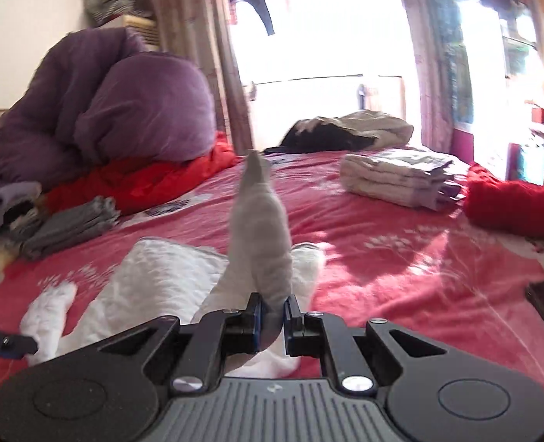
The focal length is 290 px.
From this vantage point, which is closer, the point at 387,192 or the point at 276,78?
the point at 387,192

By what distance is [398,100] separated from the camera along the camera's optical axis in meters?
3.11

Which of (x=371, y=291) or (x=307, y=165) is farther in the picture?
(x=307, y=165)

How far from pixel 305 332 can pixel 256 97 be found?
3.55 m

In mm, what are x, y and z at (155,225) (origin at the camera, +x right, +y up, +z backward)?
(-249, -7, -581)

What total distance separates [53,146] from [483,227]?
3.752ft

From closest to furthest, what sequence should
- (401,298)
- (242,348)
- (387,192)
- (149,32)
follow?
(242,348) → (401,298) → (387,192) → (149,32)

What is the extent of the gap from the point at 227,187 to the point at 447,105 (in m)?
1.95

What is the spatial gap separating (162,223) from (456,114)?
6.994ft

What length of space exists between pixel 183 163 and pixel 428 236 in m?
0.69

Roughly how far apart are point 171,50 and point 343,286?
239.8cm

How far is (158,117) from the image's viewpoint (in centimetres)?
69.5

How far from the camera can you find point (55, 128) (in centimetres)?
74.9

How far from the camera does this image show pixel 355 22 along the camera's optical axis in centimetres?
276.9

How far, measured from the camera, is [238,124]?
222.4cm

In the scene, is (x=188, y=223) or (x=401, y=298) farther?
(x=188, y=223)

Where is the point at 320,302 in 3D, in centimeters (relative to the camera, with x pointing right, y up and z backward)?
(5.3, -8.9, -30.6)

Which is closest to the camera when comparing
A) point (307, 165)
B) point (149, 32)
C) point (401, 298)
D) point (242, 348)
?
point (242, 348)

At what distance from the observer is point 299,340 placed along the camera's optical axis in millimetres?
91

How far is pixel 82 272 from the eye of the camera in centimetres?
43.0

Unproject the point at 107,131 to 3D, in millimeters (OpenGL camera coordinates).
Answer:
(-450, 249, -677)

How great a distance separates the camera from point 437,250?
1.142ft

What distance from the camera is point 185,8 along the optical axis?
1.81m
